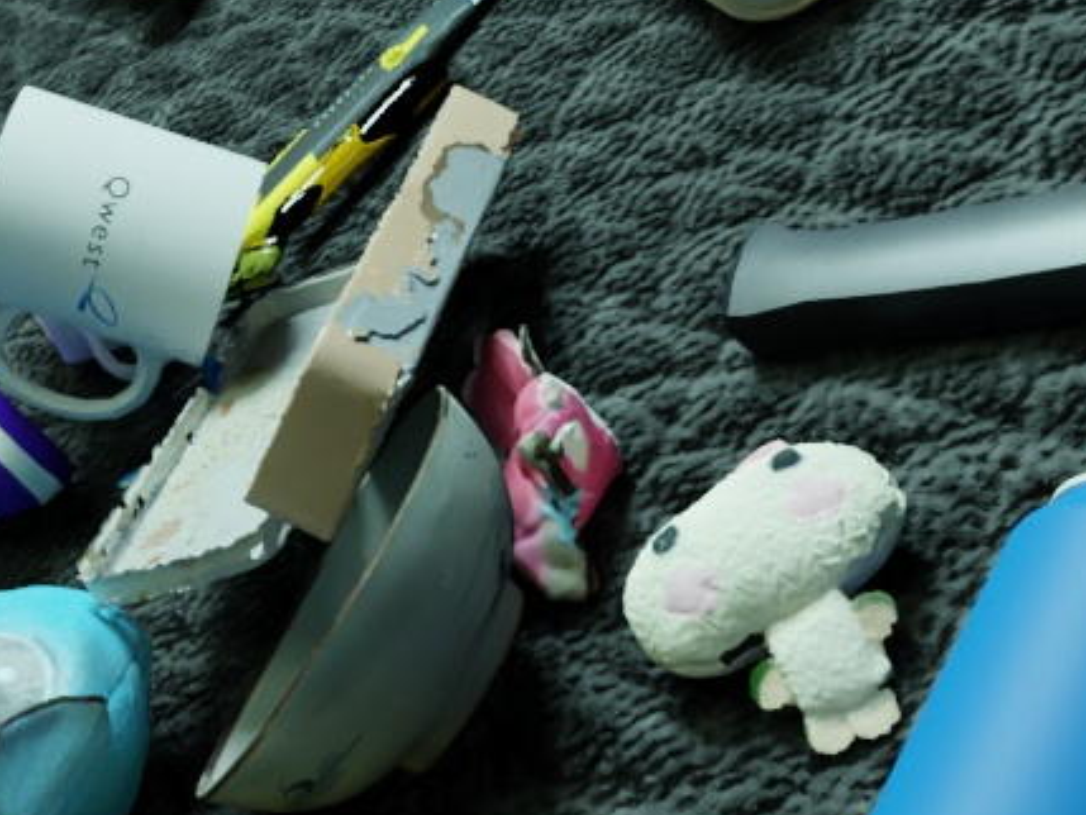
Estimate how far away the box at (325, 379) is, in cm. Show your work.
Opposite edges: (484, 96), (121, 606)
Real size across the line of sight: about 21.9 cm
Size in the image = sqrt((484 - 121)^2 + (606 - 96)^2) = 626 px
Focal length: about 2320 px
Depth = focal length * real size / size in the image = 2320 * 21.9 / 626 = 81.2 cm
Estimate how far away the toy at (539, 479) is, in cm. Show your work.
Opposite edges: (500, 328), (581, 601)
Real size across the line of sight: about 9.3 cm
Size in the image = sqrt((581 - 500)^2 + (601 - 328)^2) = 285 px
Depth = focal length * real size / size in the image = 2320 * 9.3 / 285 = 75.7 cm
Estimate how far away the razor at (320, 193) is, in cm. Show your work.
Opposite edges: (439, 67), (226, 299)
Real size across the line of sight: about 13.2 cm
Size in the image = sqrt((439 - 226)^2 + (299 - 67)^2) = 315 px
Depth = focal length * real size / size in the image = 2320 * 13.2 / 315 = 97.2 cm
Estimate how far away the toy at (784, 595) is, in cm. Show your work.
Opposite edges: (819, 441), (819, 755)
Real size across the line of sight: about 9.1 cm
Size in the image = 755 - 441 = 314 px
Depth = focal length * real size / size in the image = 2320 * 9.1 / 314 = 67.2 cm
